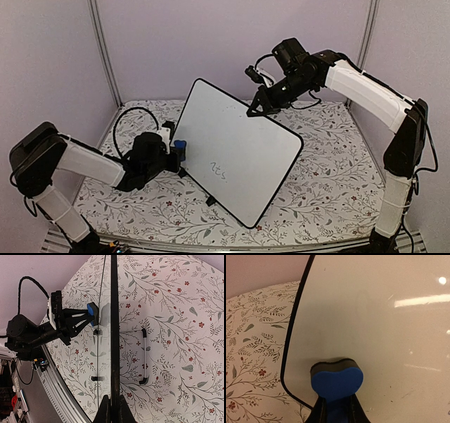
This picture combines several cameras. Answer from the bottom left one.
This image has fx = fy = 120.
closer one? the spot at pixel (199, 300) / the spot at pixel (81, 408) The spot at pixel (199, 300), it seems.
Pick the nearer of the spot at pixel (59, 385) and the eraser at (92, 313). The eraser at (92, 313) is in front.
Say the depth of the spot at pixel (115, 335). Maybe 79 mm.
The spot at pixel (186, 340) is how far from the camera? Close to 281 mm.
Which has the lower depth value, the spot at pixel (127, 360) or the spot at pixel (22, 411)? The closer one is the spot at pixel (127, 360).
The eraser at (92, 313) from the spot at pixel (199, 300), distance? I get 316 mm.
